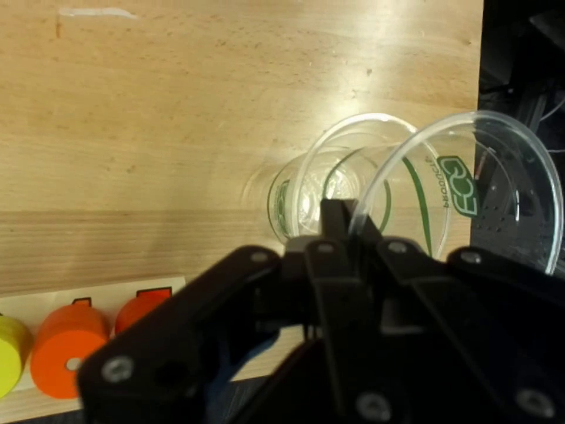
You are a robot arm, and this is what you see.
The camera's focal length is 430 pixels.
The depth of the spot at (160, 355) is 3.2 inches.
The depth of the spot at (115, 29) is 10.1 inches.
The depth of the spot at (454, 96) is 14.8 inches.
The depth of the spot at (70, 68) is 9.8 inches.
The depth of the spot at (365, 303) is 3.7 inches.
